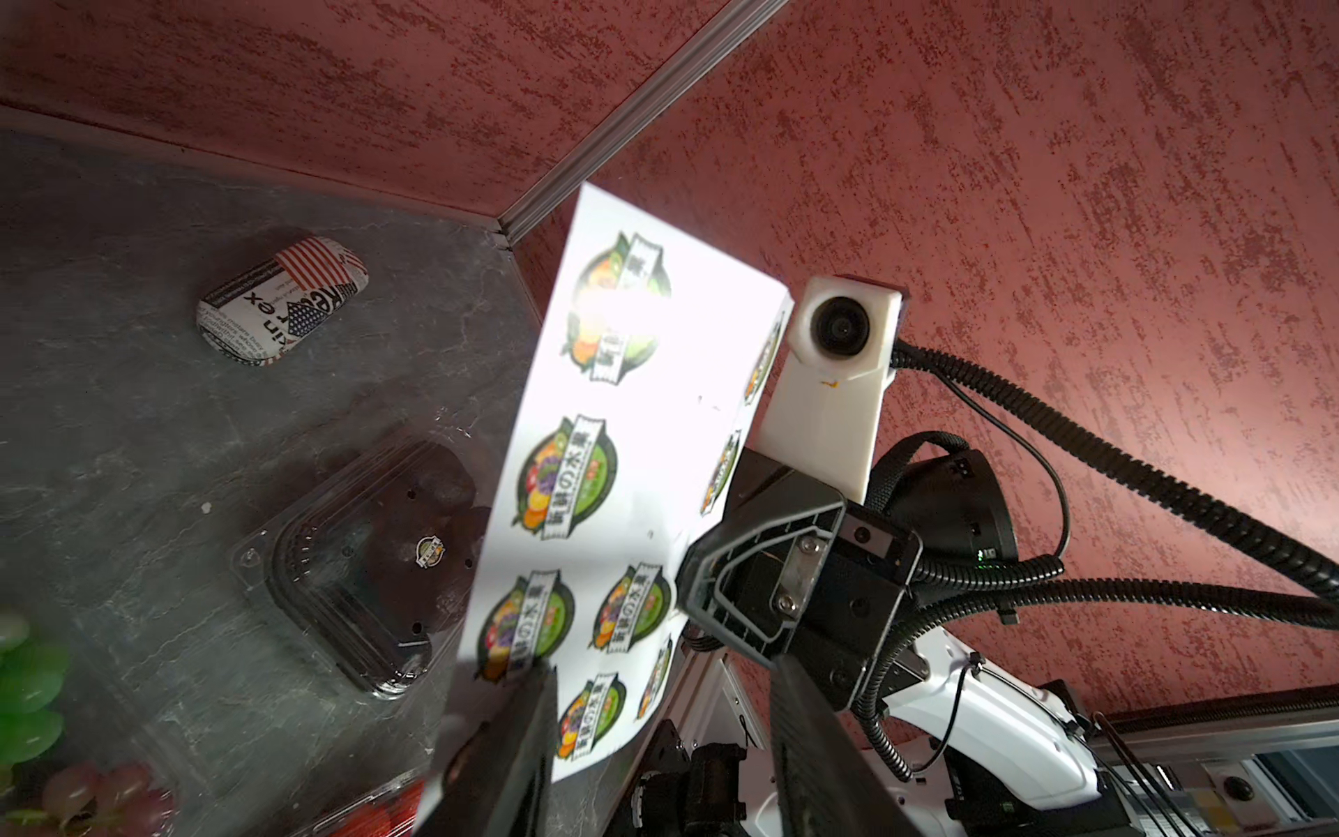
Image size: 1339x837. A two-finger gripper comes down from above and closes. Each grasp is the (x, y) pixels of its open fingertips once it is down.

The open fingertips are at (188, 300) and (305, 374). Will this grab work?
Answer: No

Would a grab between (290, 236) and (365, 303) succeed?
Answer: No

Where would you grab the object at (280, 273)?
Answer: [[241, 264], [327, 337]]

